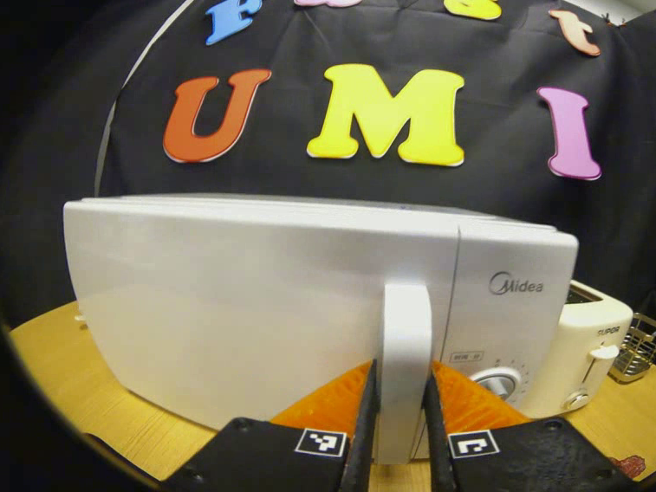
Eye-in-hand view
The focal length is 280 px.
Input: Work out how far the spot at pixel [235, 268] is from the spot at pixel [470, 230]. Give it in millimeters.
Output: approximately 119 millimeters
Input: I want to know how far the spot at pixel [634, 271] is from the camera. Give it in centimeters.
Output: approximately 39.2 centimeters
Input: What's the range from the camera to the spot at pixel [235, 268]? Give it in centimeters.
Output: approximately 13.9 centimeters
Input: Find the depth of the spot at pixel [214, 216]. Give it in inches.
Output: approximately 5.4 inches
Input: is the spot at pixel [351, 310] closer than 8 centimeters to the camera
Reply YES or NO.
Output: NO
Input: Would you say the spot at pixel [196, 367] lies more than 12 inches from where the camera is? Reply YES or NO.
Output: NO
